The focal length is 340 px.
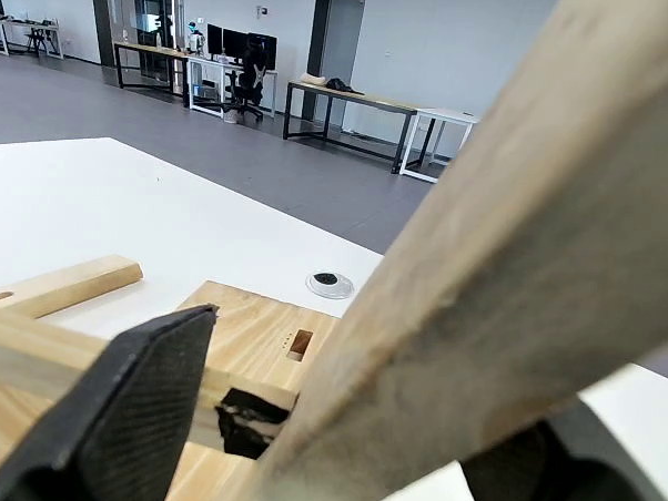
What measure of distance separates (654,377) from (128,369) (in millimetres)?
420

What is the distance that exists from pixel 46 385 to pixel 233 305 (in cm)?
20.5

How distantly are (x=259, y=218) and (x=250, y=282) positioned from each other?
0.153m

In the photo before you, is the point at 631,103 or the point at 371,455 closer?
the point at 631,103

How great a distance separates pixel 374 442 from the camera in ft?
0.199

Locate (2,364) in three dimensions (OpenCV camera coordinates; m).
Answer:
(-0.096, 0.033, 0.091)

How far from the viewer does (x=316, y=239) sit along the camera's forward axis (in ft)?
1.444

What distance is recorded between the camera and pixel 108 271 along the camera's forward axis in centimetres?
29.6

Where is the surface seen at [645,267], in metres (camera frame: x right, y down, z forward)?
(0.036, 0.002, 0.039)

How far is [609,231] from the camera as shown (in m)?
0.039

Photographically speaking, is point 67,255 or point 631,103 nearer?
point 631,103

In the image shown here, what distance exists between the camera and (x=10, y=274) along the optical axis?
29.5 centimetres

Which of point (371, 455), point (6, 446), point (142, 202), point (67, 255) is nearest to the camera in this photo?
point (371, 455)

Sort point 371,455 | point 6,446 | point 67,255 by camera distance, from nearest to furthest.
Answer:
point 371,455, point 6,446, point 67,255

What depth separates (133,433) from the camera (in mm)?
57

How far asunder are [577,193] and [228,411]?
0.276 feet

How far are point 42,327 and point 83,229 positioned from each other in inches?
13.65

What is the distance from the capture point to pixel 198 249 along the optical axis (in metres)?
0.378

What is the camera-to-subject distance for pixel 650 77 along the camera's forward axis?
0.035 m

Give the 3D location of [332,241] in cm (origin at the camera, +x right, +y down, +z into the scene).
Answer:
(-0.3, -1.1, 44.3)

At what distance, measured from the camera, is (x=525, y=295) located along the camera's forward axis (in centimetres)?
4.4

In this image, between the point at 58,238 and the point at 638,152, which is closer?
the point at 638,152

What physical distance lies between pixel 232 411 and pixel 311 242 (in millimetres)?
356
